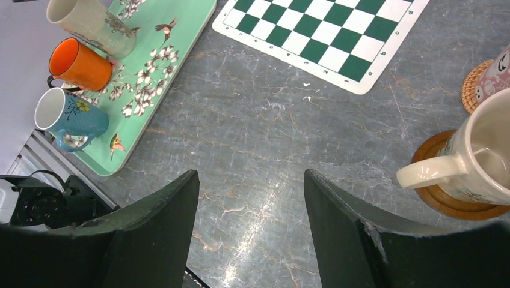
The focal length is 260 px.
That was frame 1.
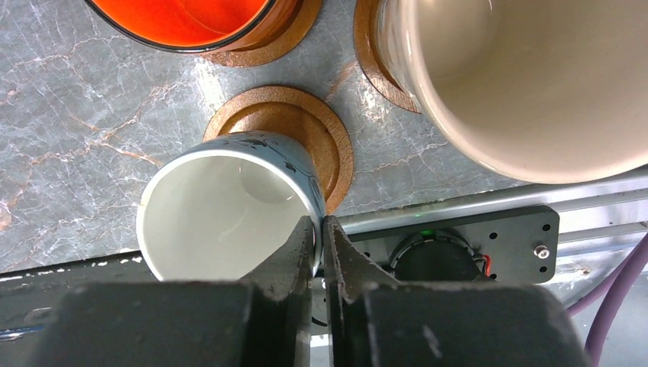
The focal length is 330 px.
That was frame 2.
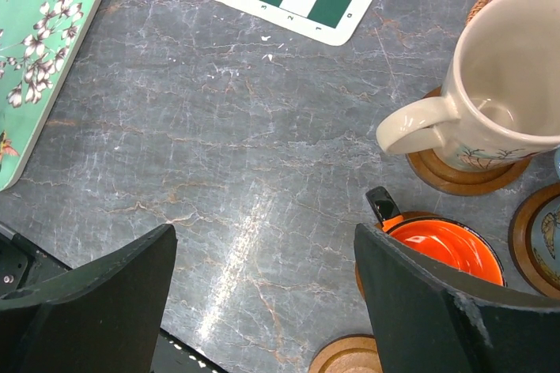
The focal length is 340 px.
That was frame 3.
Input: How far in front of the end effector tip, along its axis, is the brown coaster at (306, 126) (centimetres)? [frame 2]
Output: 9.4 centimetres
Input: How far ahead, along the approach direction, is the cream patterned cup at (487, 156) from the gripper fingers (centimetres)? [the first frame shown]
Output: 9.7 centimetres
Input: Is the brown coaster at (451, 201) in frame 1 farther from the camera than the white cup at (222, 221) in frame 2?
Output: Yep
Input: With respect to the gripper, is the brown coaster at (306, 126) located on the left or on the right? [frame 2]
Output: Left
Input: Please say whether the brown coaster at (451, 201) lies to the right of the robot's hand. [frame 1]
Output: Yep
